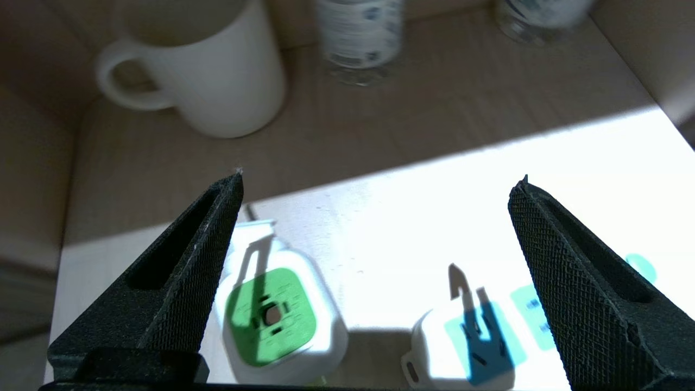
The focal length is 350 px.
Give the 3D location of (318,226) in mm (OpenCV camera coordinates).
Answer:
(-20, 18, 248)

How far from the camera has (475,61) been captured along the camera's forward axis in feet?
0.967

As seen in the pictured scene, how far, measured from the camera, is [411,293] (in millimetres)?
223

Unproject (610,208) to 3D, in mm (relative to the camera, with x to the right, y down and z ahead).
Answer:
(174, 6, 233)

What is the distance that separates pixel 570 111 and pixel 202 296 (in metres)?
0.288

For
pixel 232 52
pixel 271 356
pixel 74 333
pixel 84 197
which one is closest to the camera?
pixel 74 333

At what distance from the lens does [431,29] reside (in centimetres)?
31.3

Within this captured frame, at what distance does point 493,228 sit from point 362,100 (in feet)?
0.467

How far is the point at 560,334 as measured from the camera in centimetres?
8.9

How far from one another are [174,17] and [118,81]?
62mm

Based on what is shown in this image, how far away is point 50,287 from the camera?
24.9 cm

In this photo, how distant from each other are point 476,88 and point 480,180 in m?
0.084

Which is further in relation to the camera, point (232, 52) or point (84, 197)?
point (84, 197)

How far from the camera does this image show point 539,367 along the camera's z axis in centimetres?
17.4

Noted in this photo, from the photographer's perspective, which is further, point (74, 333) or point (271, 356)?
point (271, 356)

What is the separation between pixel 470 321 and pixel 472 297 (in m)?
0.013

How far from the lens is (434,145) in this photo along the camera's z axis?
0.266m

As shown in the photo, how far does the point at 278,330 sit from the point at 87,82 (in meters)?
0.289

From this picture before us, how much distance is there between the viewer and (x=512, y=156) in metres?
0.256

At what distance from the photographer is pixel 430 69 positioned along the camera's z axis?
0.295 meters

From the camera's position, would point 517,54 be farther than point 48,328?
Yes

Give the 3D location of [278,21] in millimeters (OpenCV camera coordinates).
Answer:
(-58, -147, 290)

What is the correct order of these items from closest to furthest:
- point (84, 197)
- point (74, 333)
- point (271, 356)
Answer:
point (74, 333) < point (271, 356) < point (84, 197)
